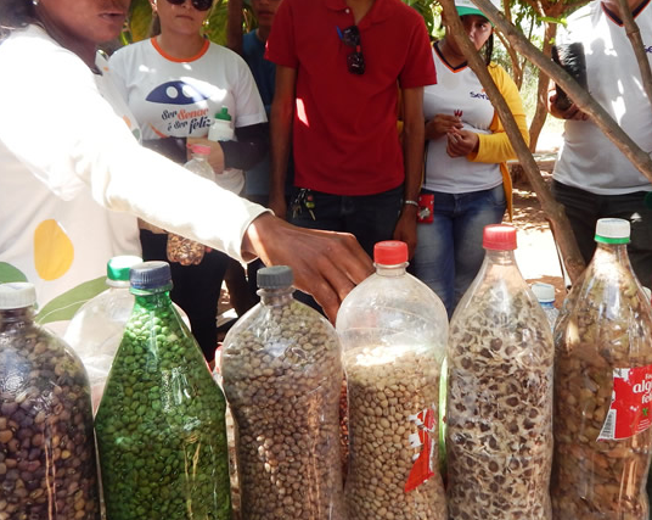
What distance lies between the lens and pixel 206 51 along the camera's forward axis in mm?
2522

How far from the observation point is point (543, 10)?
27.3ft

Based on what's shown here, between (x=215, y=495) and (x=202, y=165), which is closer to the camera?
(x=215, y=495)

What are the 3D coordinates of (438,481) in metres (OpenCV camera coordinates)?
(0.16, 0.31, 1.01)

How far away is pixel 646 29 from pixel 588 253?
93cm

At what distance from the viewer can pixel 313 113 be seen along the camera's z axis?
8.75ft

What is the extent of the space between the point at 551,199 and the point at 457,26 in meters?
0.35

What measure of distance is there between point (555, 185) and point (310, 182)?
111cm

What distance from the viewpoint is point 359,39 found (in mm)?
2600

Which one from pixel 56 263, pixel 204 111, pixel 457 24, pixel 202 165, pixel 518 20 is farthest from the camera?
pixel 518 20

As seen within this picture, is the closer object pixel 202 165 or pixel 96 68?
pixel 96 68

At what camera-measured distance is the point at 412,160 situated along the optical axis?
2824 millimetres

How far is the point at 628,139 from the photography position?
1.14 meters

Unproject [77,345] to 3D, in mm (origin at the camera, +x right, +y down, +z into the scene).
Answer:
(-396, 135, 1167)

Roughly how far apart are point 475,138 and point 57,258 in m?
1.92

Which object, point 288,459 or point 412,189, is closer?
point 288,459

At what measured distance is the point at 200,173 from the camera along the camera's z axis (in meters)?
2.02

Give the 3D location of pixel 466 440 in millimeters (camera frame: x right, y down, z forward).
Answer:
(195, 249, 979)

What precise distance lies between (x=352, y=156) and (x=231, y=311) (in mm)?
2106

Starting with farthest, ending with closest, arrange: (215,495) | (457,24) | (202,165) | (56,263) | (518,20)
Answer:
(518,20) → (202,165) → (56,263) → (457,24) → (215,495)

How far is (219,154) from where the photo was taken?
7.18 ft

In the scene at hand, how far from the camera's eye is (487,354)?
924 millimetres

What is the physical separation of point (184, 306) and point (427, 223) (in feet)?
3.44
